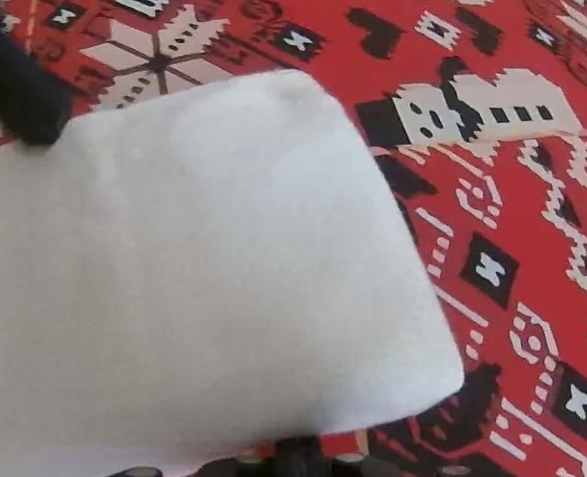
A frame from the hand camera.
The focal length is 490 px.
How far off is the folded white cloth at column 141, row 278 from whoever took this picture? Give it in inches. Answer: That's 6.8 in.
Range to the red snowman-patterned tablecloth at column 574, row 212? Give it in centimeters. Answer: Somewhere near 25.8 cm.
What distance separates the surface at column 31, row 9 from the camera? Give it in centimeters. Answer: Maybe 29.3 cm.
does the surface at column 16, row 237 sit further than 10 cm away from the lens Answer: yes
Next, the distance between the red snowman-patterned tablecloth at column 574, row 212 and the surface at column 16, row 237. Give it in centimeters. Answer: 29.2 cm
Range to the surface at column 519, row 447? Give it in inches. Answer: Roughly 7.9 in.
